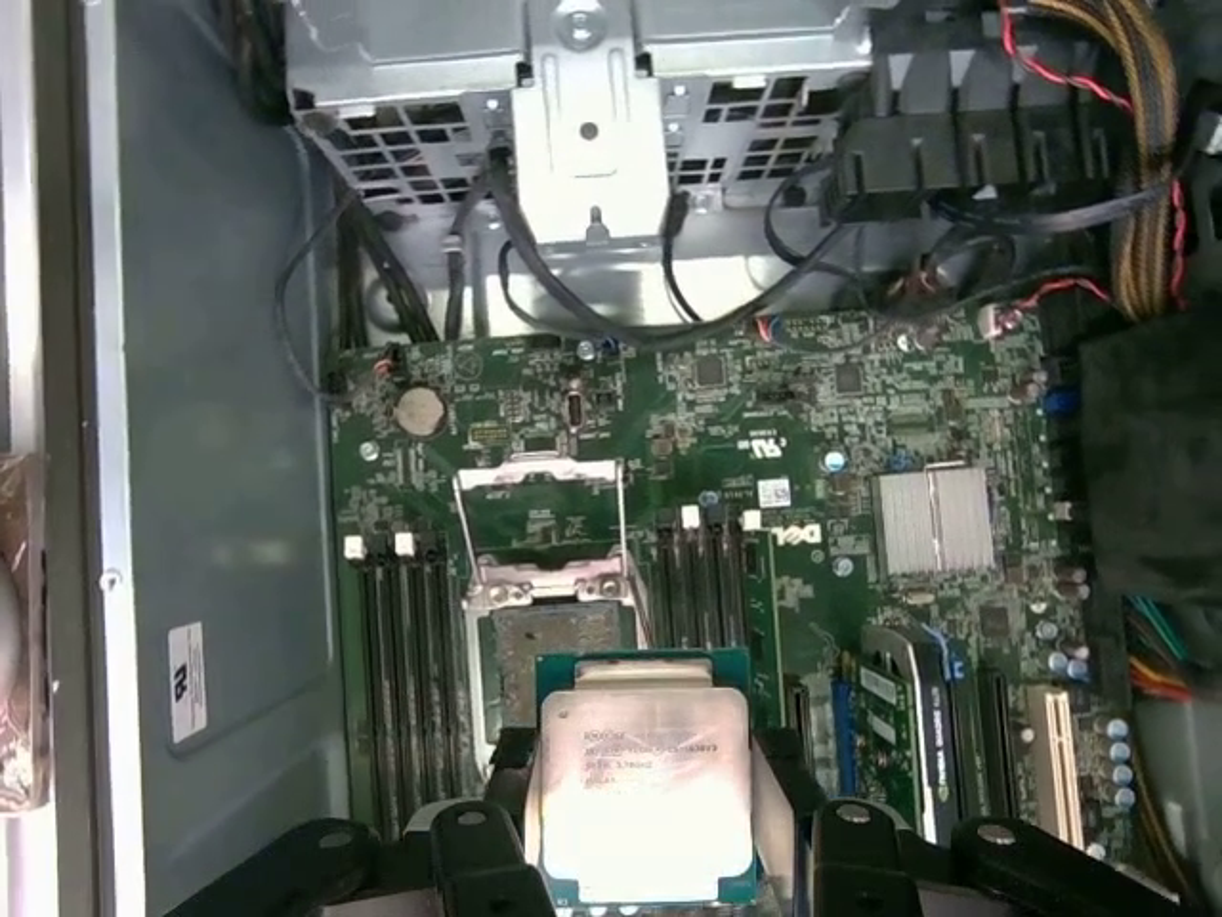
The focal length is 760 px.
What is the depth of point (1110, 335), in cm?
27.6
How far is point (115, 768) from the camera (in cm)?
16.7
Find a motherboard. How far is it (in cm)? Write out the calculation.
Position in the image: (825, 497)
Endpoints: (340, 565), (1084, 590)
Size in the image = sqrt((1084 - 340)^2 + (590 - 565)^2) = 744 px
Real size ≈ 30.6 cm
Depth = focal length * real size / size in the image = 760 * 30.6 / 744 = 31.3 cm
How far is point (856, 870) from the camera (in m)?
0.095
